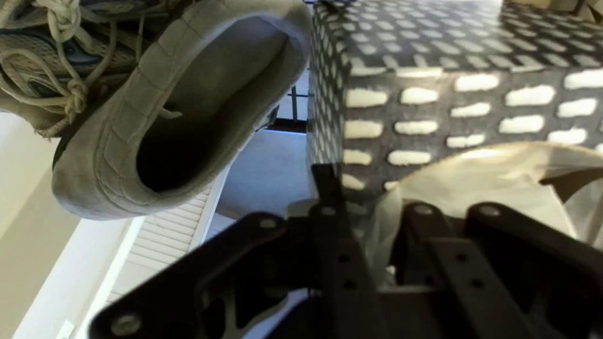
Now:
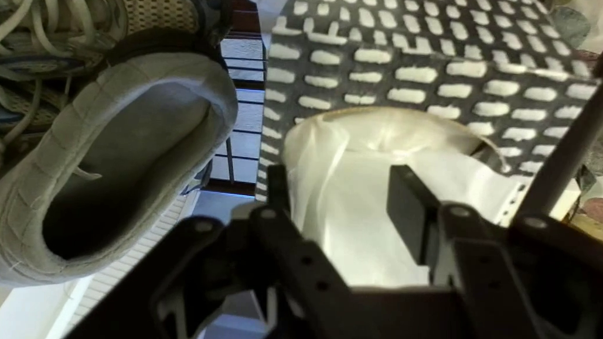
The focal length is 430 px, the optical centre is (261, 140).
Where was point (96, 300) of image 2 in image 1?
[150, 239]
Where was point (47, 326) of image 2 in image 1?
[108, 262]
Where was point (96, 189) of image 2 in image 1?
[176, 127]
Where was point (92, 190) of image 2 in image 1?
[173, 128]
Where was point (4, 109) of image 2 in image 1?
[84, 52]
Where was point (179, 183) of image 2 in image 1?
[256, 120]
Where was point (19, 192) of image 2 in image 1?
[113, 129]
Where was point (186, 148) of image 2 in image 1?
[261, 85]
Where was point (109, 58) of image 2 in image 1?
out of view
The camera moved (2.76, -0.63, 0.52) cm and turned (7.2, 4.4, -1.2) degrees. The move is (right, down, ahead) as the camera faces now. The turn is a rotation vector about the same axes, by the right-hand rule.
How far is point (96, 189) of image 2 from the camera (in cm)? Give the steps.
Match in image 1: (176, 127)
Lens distortion: small
Without the rotation = (176, 127) rotated by (-7.2, -4.4, 1.2) degrees = (140, 179)
Disparity in x = 140 - 96 = 44 px
Pixels from centre = 140 - 261 = -121 px
Depth = (focal length * move right - pixels from centre * move ahead) / disparity = (430 * 2.76 - (-121) * 0.52) / 44 = (1186.8 - (-62.92)) / 44 = 1249.72 / 44 = 28.4 cm
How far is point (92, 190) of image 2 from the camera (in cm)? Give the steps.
Match in image 1: (173, 128)
Lens distortion: small
Without the rotation = (173, 128) rotated by (-7.2, -4.4, 1.2) degrees = (137, 180)
Disparity in x = 137 - 92 = 45 px
Pixels from centre = 137 - 261 = -124 px
Depth = (focal length * move right - pixels from centre * move ahead) / disparity = (430 * 2.76 - (-124) * 0.52) / 45 = (1186.8 - (-64.48)) / 45 = 1251.28 / 45 = 27.8 cm
